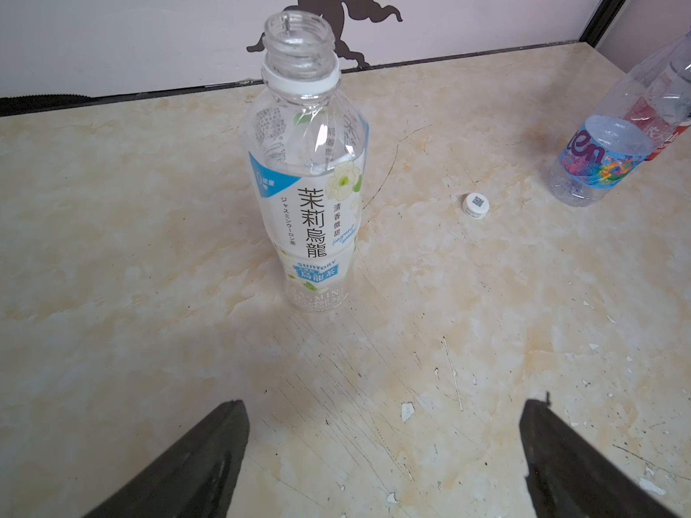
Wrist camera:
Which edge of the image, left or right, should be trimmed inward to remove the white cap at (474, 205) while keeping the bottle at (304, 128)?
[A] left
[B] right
B
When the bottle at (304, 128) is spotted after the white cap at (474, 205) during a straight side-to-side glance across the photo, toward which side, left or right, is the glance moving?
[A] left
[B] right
A
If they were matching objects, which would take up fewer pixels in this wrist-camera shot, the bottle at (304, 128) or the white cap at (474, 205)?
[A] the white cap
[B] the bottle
A
